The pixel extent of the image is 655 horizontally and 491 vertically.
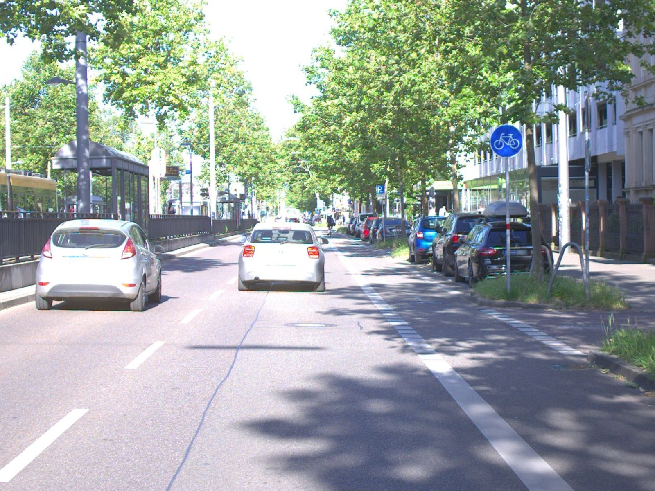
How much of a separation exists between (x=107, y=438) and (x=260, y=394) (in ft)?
8.19

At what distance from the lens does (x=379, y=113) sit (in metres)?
44.3

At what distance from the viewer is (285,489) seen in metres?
7.95

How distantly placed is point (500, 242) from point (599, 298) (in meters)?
6.07

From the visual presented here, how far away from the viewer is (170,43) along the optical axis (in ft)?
190

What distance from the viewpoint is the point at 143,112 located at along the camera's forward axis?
59.8 metres

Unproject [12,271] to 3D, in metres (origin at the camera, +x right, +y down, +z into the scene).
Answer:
(-5.42, 0.44, 24.08)

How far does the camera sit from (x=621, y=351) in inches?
585

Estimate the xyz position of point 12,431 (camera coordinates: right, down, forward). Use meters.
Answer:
(-2.22, 1.31, 9.88)

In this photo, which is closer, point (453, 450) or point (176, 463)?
point (176, 463)

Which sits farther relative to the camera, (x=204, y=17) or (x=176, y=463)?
(x=204, y=17)

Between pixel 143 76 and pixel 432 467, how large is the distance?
50674mm

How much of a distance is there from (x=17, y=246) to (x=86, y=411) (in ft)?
49.2

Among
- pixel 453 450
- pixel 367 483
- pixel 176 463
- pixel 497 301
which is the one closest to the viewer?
pixel 367 483

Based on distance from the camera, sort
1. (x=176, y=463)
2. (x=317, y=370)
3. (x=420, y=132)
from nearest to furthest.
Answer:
(x=176, y=463), (x=317, y=370), (x=420, y=132)

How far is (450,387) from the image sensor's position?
1267 centimetres

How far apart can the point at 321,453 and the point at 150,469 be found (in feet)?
3.85

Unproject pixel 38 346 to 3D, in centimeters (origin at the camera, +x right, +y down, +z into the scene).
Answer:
(-324, 113, 1570)

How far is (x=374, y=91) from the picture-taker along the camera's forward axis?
49.5 m

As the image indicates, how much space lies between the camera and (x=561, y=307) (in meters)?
23.8

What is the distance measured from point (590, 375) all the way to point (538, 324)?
19.8 ft

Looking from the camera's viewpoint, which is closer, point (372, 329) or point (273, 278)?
point (372, 329)

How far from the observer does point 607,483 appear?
27.3 feet
